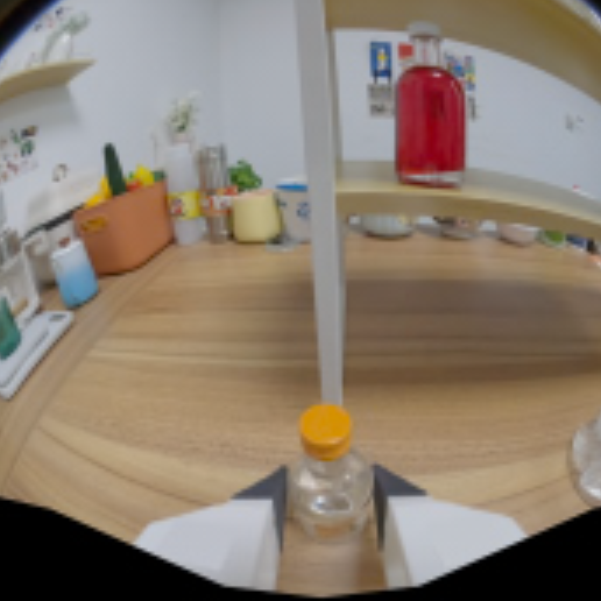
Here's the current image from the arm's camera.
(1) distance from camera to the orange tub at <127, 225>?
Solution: Depth: 48.6 cm.
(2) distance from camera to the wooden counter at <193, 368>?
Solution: Depth: 27.6 cm.
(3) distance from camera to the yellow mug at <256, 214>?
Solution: Depth: 54.2 cm.
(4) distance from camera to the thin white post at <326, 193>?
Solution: Depth: 12.5 cm.
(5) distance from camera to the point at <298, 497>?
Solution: Depth: 10.6 cm.
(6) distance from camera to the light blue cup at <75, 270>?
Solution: Depth: 41.1 cm.
